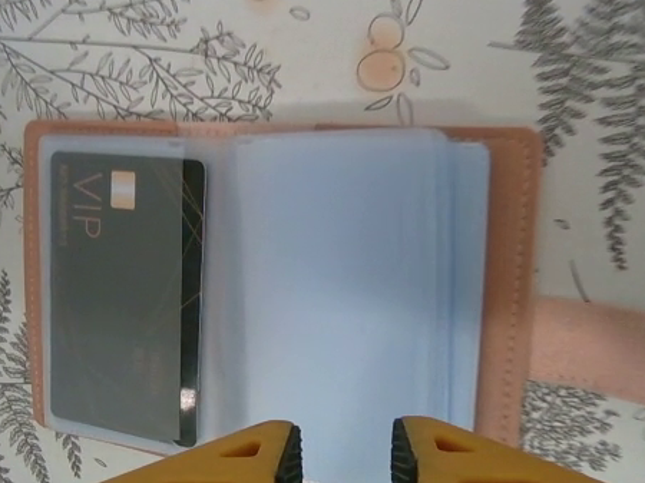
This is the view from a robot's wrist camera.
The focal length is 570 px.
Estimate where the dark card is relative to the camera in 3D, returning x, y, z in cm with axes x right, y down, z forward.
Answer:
(-6.5, 1.8, 17.1)
